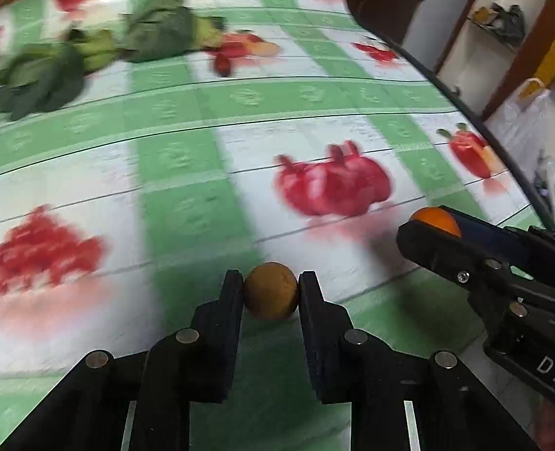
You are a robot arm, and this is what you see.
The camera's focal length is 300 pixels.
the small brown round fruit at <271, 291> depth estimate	114 mm
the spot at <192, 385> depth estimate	69 mm
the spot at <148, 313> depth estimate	132 mm
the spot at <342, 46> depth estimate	337 mm
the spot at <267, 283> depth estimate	115 mm
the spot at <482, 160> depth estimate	262 mm
